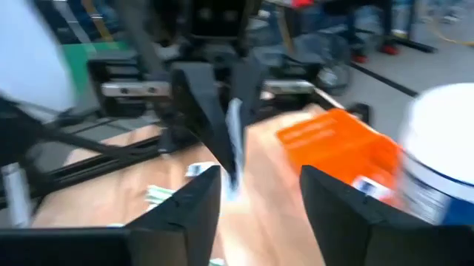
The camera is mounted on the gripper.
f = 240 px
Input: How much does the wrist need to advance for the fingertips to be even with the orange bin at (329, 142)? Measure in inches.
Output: 14.7 in
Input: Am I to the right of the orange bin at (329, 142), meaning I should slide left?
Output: No
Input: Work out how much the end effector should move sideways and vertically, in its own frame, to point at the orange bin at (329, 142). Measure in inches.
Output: 7.0 in right, 5.6 in down
